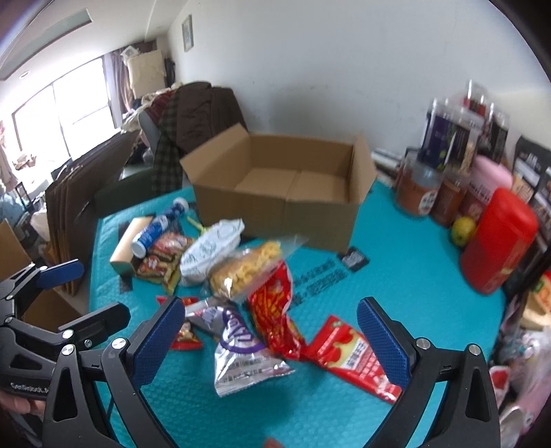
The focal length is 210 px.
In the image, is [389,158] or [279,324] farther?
[389,158]

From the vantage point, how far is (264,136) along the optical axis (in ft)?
1.432

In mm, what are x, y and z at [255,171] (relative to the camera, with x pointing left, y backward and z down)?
(39, -479, -149)

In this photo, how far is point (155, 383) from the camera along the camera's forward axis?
0.163m

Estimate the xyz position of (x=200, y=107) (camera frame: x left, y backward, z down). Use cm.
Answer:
(30.2, -74.1, -53.7)

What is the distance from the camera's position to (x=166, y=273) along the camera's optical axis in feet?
0.789

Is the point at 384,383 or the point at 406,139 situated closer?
the point at 384,383

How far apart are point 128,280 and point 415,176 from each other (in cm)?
49.6

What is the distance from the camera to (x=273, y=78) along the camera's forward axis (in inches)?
29.68

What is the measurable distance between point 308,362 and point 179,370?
0.137 meters

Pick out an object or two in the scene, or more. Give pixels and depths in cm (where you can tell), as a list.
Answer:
- silver-purple packet (241, 358): 15.1 cm
- glossy red canister (496, 241)

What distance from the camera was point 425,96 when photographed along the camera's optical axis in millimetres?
333

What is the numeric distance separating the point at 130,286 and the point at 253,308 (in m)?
0.202

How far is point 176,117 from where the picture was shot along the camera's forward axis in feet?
2.293

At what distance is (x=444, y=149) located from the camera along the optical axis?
232 millimetres

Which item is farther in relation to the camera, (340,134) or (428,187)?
(340,134)

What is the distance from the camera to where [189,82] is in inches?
65.15

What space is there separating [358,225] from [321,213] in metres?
0.122
